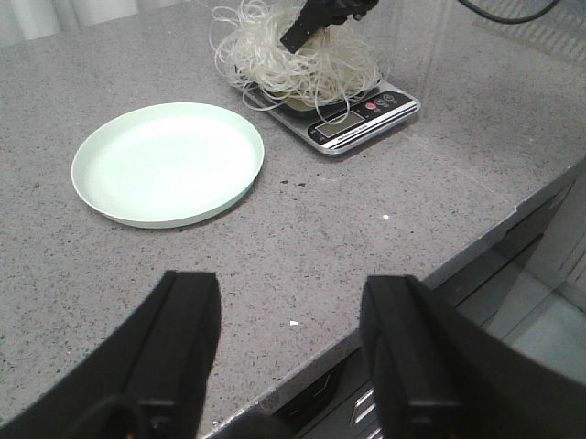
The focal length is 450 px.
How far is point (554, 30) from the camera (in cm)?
70.3
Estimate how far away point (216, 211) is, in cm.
39.4
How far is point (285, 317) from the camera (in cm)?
33.5
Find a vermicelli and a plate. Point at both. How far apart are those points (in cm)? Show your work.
Vermicelli: at (293, 59), depth ~ 45.2 cm
Plate: at (166, 164), depth ~ 45.6 cm
Gap in the image plane ~ 16.6 cm
Depth gap = 45.6 - 45.2 = 0.4 cm
Total distance = sqrt(gap in the image plane**2 + depth gap**2) = sqrt(16.6**2 + 0.4**2) = 16.6 cm
